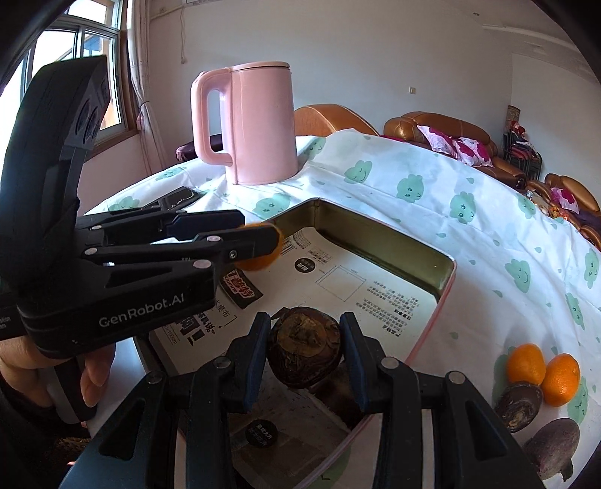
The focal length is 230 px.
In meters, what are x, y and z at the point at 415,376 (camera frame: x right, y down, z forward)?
(0.040, 0.042, 0.068)

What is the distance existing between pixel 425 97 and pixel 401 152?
286.4 centimetres

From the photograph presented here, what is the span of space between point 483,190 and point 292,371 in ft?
1.225

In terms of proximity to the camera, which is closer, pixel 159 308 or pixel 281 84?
pixel 159 308

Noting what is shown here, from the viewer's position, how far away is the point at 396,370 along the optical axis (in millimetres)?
72

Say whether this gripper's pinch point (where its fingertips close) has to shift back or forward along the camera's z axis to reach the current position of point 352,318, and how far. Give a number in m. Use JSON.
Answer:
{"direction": "back", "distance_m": 0.020}

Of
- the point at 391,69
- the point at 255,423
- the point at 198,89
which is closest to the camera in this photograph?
the point at 255,423

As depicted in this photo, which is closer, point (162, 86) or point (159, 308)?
point (159, 308)

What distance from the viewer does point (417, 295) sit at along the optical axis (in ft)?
0.588

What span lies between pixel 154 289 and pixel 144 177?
217.5 centimetres

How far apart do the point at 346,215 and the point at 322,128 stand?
1209 millimetres

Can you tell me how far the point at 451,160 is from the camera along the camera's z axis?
1.026ft

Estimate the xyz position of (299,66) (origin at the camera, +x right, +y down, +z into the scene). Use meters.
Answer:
(-0.036, -1.918, 1.697)

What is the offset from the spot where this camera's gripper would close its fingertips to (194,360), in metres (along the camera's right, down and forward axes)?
(-0.079, 0.035, 0.010)

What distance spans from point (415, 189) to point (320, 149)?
201 millimetres

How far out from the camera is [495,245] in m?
0.236

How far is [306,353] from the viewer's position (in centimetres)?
9.7

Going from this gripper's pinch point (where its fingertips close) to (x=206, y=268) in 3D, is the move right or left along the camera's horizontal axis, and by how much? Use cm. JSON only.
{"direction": "left", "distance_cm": 3.7}

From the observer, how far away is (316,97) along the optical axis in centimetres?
194.9

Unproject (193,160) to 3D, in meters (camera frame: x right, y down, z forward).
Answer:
(-0.238, -0.214, 0.426)

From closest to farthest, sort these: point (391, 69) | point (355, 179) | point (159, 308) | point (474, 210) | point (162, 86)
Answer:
point (159, 308) → point (474, 210) → point (355, 179) → point (162, 86) → point (391, 69)

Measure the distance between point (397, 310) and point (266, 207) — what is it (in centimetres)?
20.7

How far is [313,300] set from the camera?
18.3cm

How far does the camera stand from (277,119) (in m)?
0.323

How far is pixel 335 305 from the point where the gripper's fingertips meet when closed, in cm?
5.6

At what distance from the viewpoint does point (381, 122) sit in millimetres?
2234
